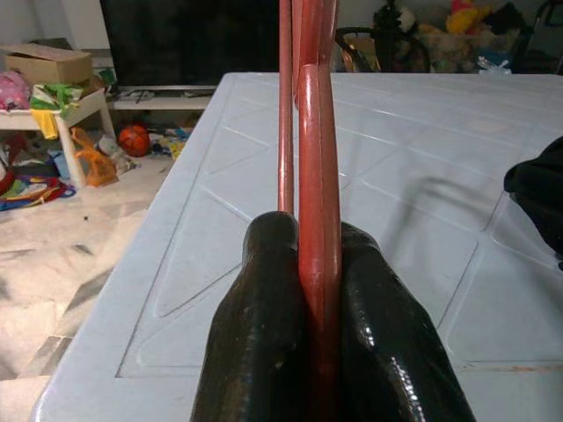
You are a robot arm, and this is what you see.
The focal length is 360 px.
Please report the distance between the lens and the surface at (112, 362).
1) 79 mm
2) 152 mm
2)
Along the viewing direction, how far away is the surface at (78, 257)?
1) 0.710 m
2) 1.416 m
2)
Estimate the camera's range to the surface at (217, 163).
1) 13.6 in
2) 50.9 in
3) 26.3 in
1)
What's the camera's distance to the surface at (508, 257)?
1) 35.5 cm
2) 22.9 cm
2)
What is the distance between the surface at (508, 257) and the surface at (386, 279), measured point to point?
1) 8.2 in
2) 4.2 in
1)
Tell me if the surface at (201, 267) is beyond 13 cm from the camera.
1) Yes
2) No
1)
